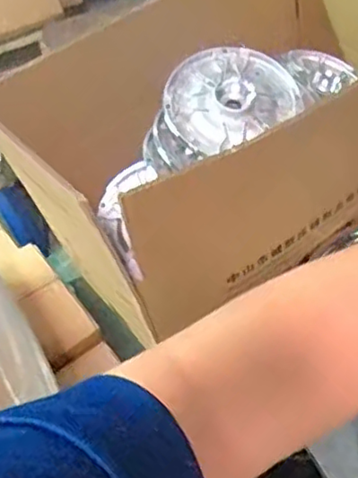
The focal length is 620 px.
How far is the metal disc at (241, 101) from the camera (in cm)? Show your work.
Edges: (168, 128), (285, 69)
True span ≈ 13.2 cm
Apparent span = sqrt((285 - 168)^2 + (128 - 69)^2) = 131 px
Distance from the camera = focal length * true span / apparent span = 620 * 13.2 / 131 = 62.5 cm
